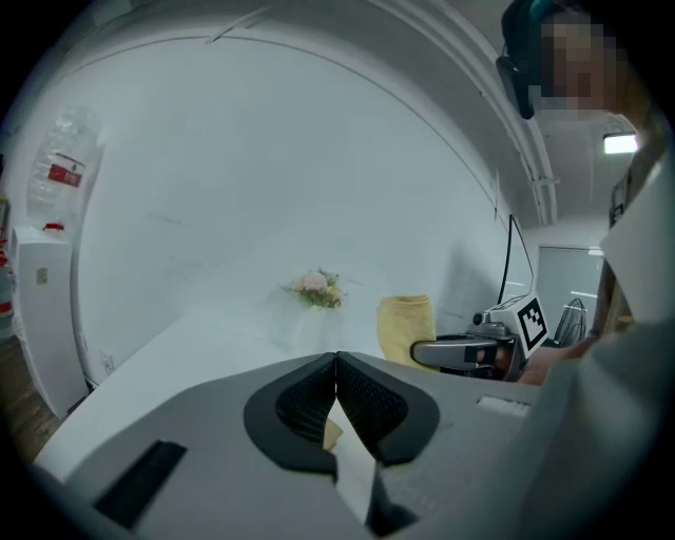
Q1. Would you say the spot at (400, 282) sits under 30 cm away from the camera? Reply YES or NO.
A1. NO

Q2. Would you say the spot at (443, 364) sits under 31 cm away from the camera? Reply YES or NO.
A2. YES

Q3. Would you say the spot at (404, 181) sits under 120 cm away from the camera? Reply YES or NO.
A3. YES

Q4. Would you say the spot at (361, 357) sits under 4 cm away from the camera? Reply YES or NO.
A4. NO

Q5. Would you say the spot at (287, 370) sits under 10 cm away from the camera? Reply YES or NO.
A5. YES

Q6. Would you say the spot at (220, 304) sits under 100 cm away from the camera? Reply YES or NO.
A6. YES

